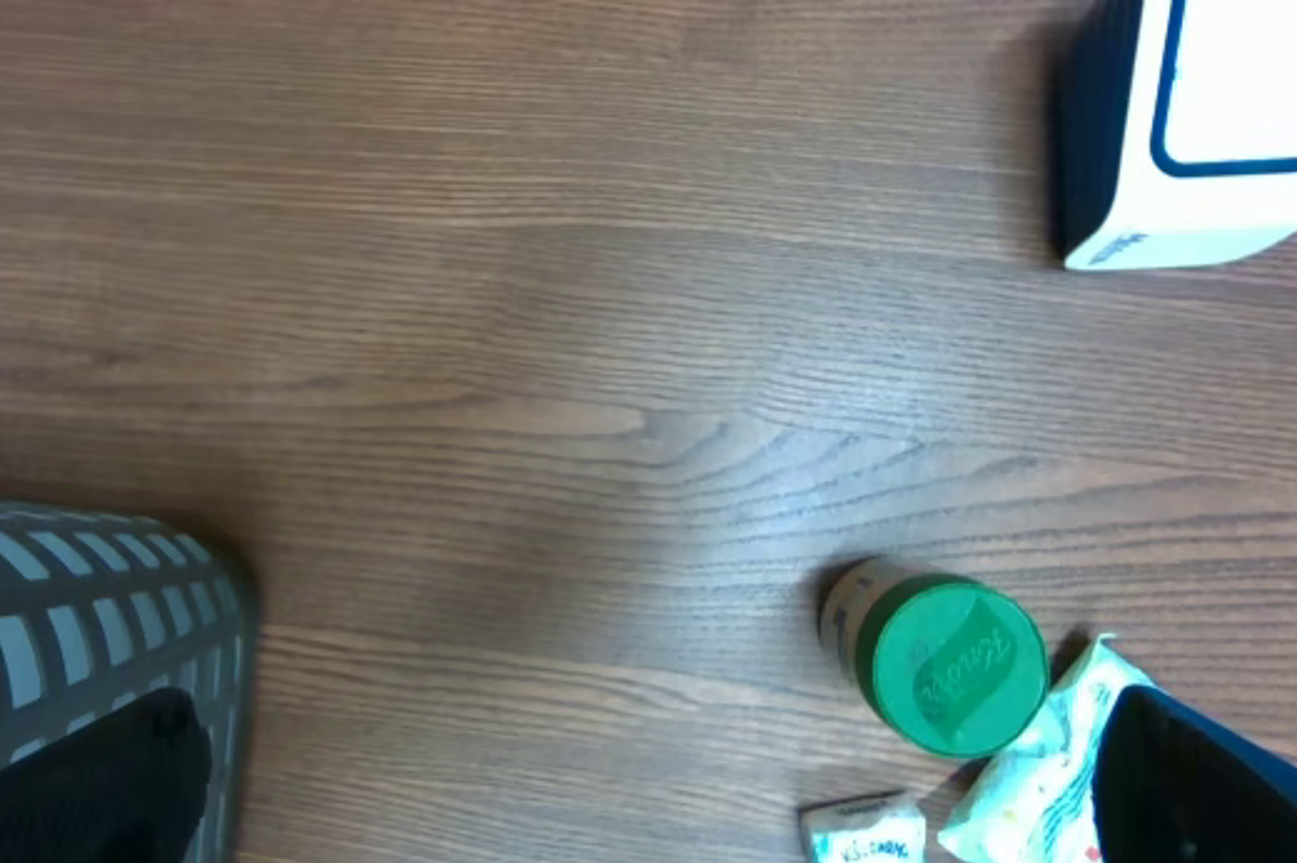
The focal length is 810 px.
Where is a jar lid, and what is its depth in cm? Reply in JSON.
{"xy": [956, 674], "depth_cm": 29.7}
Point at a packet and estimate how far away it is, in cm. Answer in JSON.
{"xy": [866, 831], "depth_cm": 35.3}
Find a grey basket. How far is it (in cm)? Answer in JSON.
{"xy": [3, 614], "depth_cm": 20.1}
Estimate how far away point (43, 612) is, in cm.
21.6
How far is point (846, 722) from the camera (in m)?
0.38
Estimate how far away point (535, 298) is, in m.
0.39
